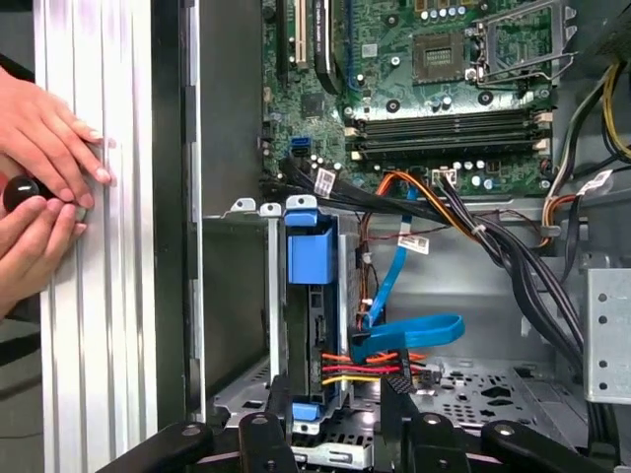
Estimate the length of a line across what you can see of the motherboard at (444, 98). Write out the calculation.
Physical size ≈ 24.6 cm
Opposite edges: (263, 98), (553, 98)
Size in the image = 553 − 263 = 290 px
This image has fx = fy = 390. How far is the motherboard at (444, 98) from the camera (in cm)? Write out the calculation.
Depth = focal length × physical size ÷ size in the image = 390 × 24.6 ÷ 290 = 33.1 cm
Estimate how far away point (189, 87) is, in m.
0.219
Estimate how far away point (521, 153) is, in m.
0.317
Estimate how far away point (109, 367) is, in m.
0.441
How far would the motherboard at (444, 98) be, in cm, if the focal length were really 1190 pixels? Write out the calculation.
Depth = focal length × physical size ÷ size in the image = 1190 × 24.6 ÷ 290 = 100.9 cm
